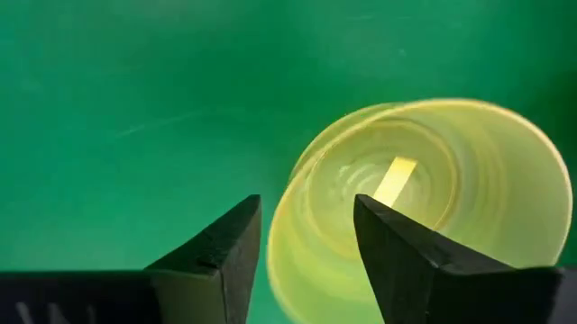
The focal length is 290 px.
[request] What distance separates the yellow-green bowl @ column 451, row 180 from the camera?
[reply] 14.6 cm.
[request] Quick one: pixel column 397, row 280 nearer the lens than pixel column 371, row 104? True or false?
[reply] True.
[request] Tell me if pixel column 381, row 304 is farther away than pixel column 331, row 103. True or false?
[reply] False.
